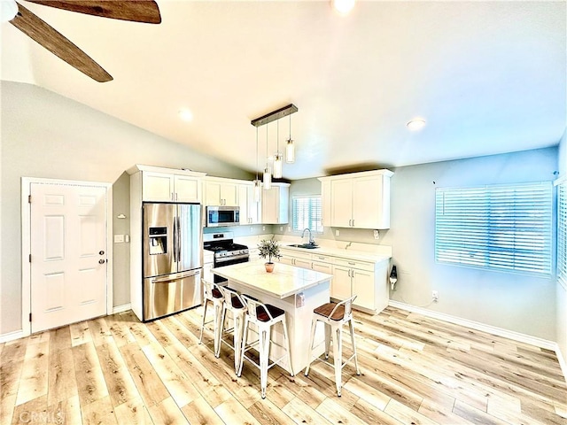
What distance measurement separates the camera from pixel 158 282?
3.66 metres

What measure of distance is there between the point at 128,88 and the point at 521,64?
382cm

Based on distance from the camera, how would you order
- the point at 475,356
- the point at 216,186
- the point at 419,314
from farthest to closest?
the point at 216,186 → the point at 419,314 → the point at 475,356

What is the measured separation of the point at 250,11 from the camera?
160cm

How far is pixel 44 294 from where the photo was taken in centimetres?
331

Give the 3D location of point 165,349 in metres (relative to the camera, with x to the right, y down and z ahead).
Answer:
(-1.46, 1.69, 2.87)

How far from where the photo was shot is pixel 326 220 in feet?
15.4

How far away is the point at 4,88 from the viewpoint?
119 inches

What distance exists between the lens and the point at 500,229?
315cm

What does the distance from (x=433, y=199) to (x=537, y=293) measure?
5.43ft

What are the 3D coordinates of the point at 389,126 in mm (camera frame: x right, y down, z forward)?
(1264, -1031, 2781)

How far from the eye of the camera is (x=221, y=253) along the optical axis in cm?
441

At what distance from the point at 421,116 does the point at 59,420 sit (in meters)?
4.29

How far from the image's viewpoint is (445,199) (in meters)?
3.60

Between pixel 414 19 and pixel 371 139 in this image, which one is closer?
pixel 414 19

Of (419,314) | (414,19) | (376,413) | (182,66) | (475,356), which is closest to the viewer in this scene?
(414,19)

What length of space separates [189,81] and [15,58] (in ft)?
6.84

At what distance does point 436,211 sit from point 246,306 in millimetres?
3222

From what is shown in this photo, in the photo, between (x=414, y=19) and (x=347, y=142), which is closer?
(x=414, y=19)

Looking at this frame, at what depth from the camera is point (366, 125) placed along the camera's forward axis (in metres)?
2.84

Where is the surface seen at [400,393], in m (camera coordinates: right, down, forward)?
(1.08, 1.68, 2.16)

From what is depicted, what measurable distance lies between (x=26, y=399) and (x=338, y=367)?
2.82 metres

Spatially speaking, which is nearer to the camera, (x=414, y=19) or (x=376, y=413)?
(x=414, y=19)
